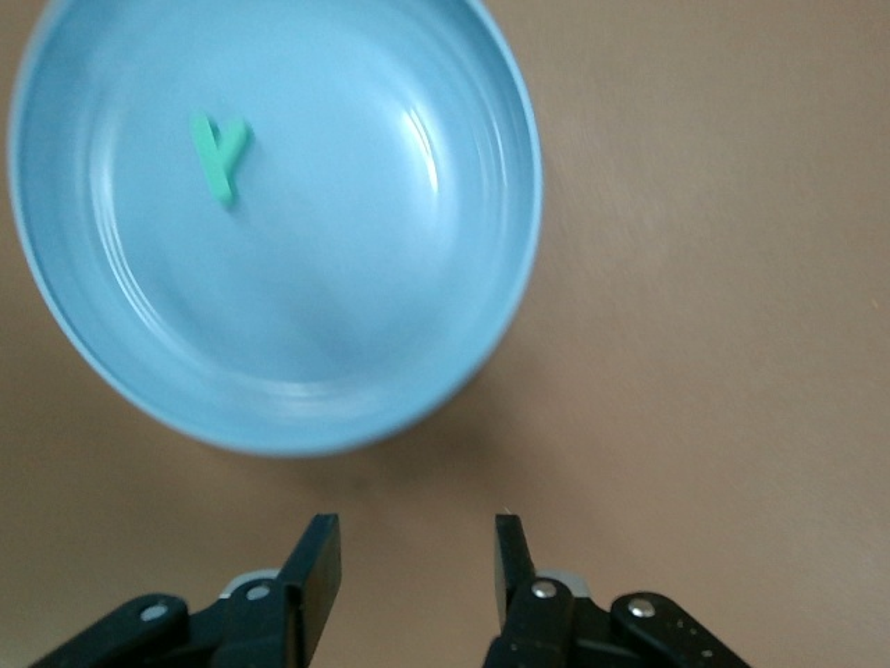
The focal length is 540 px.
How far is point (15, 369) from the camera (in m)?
0.241
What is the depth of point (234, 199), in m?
0.216
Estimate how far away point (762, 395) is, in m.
0.218
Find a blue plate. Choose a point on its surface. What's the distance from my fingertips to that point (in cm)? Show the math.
Where the fingertips would meet: pixel (415, 544), depth ≈ 16.4 cm
Blue plate: pixel (139, 375), depth ≈ 21.4 cm
Ahead = object depth − fingertip depth = 21.4 − 16.4 = 5.0 cm
Right of the fingertips ≈ -11.3 cm
Down from the fingertips ≈ -4.8 cm
Distance = √(ahead² + right² + down²) = √(5.0² + (-11.3)² + (-4.8)²) = 13.3 cm
